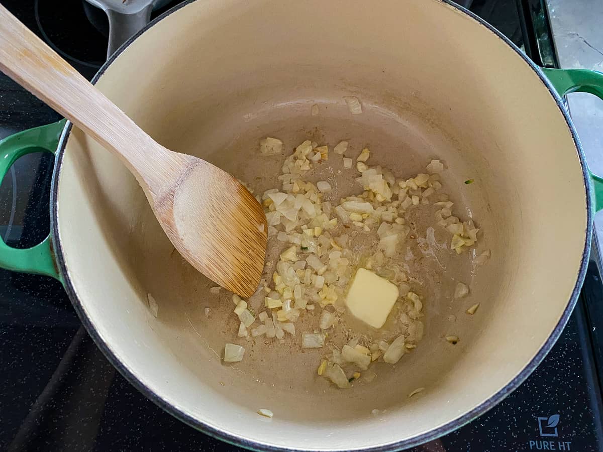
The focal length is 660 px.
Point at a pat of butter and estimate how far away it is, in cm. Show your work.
Location: (371, 298)
Endpoints: (362, 268), (380, 327)
Apparent size = √((380 − 362)² + (327 − 268)²) = 62 px
Physical size ≈ 3.7 cm
Distance from the camera = focal length × physical size ÷ apparent size = 660 × 3.7 ÷ 62 = 39.4 cm
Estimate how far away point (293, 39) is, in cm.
40.8
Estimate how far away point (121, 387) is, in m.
0.374
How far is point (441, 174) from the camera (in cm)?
44.2
